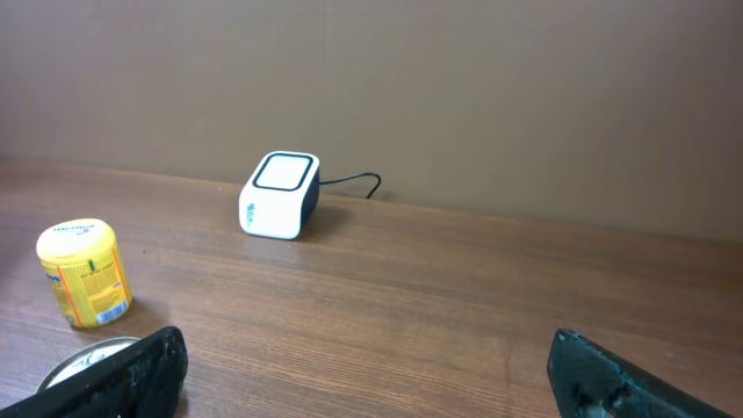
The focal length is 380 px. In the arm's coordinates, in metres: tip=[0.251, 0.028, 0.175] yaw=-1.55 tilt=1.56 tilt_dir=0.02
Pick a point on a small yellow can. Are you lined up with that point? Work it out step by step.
Small yellow can: at (76, 245)
Spot straight below the gripper: below the picture
Error right in the picture ≈ -0.252 m
Error up in the picture ≈ 0.209 m
Picture right, in the arm's axes = (cos(yaw), sin(yaw)) = (cos(-1.55), sin(-1.55)) = (0.021, -1.000)
Picture up, in the arm's axes = (-sin(yaw), cos(yaw)) = (1.000, 0.021)
Move = error right * picture right + error up * picture up = -0.252 * (0.021, -1.000) + 0.209 * (1.000, 0.021) = (0.204, 0.256) m
Goal = tip + move = (0.251, 0.028) + (0.204, 0.256) = (0.455, 0.284) m
Length of the move = sqrt(0.204^2 + 0.256^2) = 0.327 m
Lined up (within 0.02 m)? 0.327 >= 0.02, so no
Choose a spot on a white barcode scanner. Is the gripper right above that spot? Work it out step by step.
White barcode scanner: at (280, 195)
Spot straight below the gripper: below the picture
Error right in the picture ≈ -0.114 m
Error up in the picture ≈ 0.393 m
Picture right, in the arm's axes = (cos(yaw), sin(yaw)) = (cos(-1.55), sin(-1.55)) = (0.021, -1.000)
Picture up, in the arm's axes = (-sin(yaw), cos(yaw)) = (1.000, 0.021)
Move = error right * picture right + error up * picture up = -0.114 * (0.021, -1.000) + 0.393 * (1.000, 0.021) = (0.391, 0.122) m
Goal = tip + move = (0.251, 0.028) + (0.391, 0.122) = (0.642, 0.150) m
Length of the move = sqrt(0.391^2 + 0.122^2) = 0.410 m
Lined up (within 0.02 m)? 0.410 >= 0.02, so no
